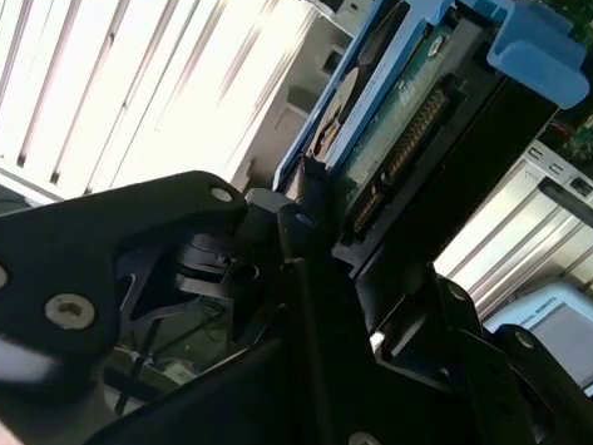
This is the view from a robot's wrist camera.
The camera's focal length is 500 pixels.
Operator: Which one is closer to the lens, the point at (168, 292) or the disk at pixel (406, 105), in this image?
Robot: the point at (168, 292)
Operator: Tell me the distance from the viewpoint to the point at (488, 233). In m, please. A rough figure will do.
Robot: 0.60 m
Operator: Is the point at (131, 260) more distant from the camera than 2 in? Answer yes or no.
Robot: yes
